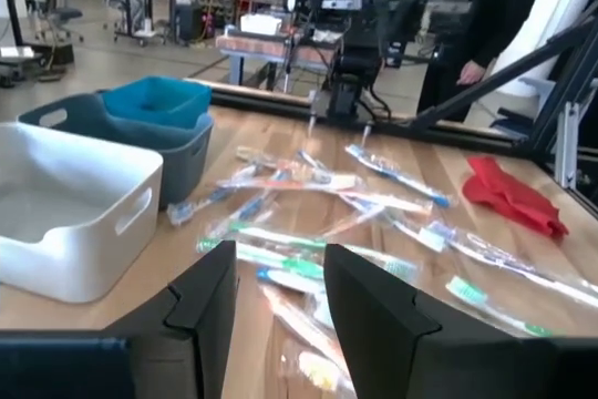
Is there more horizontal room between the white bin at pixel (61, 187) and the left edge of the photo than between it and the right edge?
no
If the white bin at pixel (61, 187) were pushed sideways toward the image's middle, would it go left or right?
right
